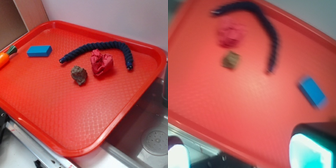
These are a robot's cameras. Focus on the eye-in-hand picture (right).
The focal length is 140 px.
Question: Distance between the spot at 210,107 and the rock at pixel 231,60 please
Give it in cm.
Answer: 9.5

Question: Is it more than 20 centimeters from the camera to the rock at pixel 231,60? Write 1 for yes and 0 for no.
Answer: 1

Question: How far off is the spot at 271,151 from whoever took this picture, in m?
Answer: 0.258

